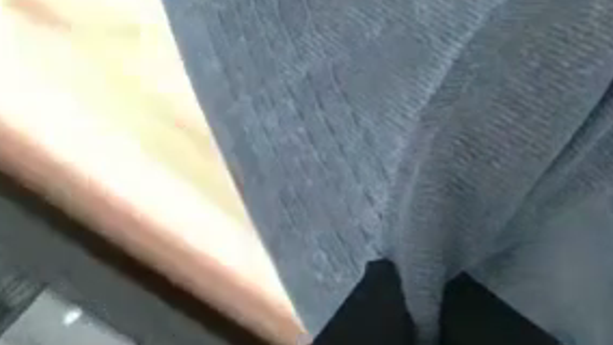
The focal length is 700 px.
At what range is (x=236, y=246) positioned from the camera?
0.939 ft

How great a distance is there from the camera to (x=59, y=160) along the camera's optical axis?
0.278 m

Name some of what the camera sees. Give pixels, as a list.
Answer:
- brim [273,20]

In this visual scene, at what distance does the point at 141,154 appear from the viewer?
10.59 inches

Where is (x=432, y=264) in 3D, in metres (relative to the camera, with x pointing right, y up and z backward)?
(0.018, -0.013, -0.100)

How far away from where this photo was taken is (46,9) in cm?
24.3

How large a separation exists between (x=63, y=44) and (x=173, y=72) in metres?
0.040

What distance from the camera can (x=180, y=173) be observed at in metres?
0.271

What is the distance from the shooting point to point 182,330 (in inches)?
11.78

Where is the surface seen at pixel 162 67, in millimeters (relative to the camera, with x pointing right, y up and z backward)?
(-49, 36, -247)

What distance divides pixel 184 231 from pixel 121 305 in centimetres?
4.3

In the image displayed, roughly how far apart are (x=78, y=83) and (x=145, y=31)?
0.036 meters

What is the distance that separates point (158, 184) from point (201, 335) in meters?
0.069

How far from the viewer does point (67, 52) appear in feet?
0.823

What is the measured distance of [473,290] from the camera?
91 mm
